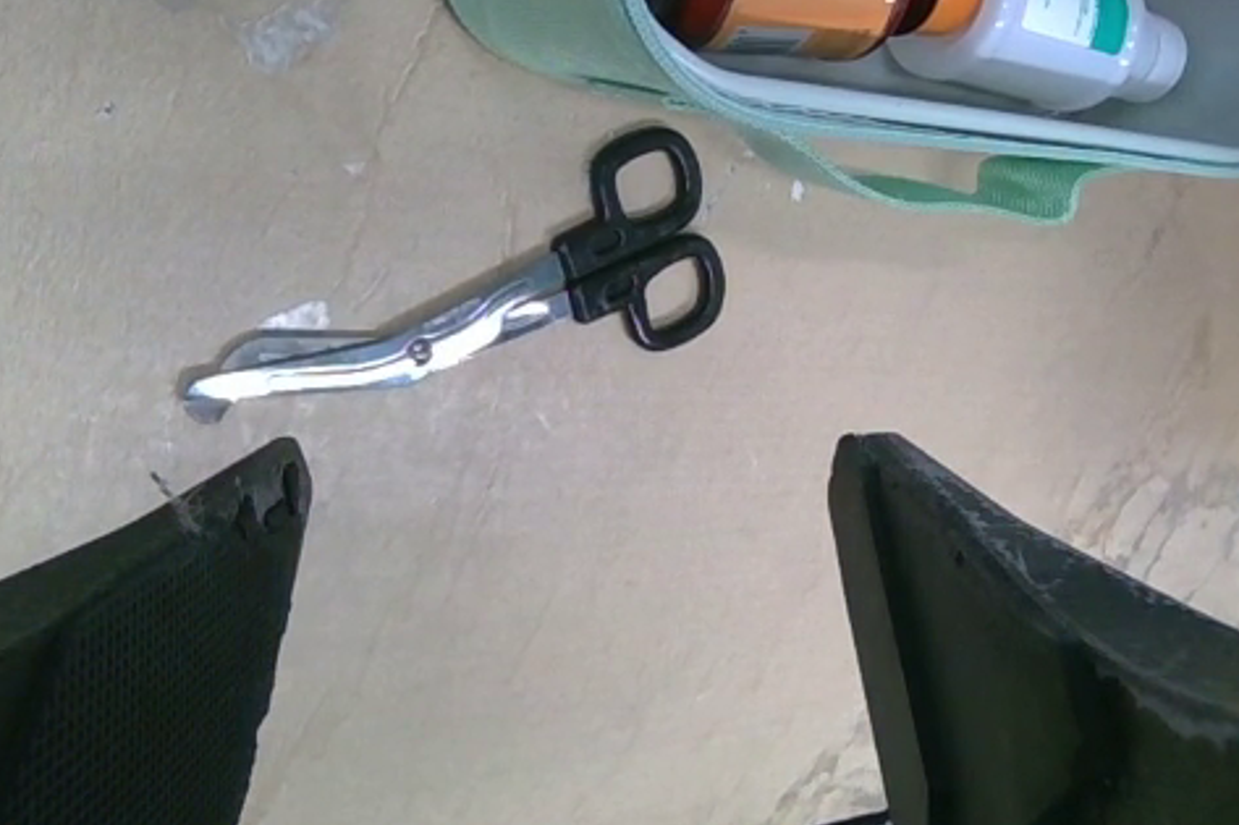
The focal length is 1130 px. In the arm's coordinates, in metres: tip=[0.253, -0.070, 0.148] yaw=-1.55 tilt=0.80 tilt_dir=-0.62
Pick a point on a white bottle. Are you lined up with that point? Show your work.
White bottle: at (1070, 48)
Spot straight below the gripper: (300, 264)
Offset right in the image ~ 0.199 m
Offset up in the image ~ 0.050 m
Image right, in the arm's axes = (cos(yaw), sin(yaw)) = (cos(-1.55), sin(-1.55)) = (0.021, -1.000)
Image up, in the arm's axes = (-sin(yaw), cos(yaw)) = (1.000, 0.021)
Move = offset right * image right + offset up * image up = 0.199 * (0.021, -1.000) + 0.050 * (1.000, 0.021) = (0.054, -0.198) m
Target = tip + move = (0.253, -0.070) + (0.054, -0.198) = (0.307, -0.268) m
Length of the move = sqrt(0.054**2 + (-0.198)**2) = 0.205 m
Lined up (within 0.02 m)? 0.205 >= 0.02, so no
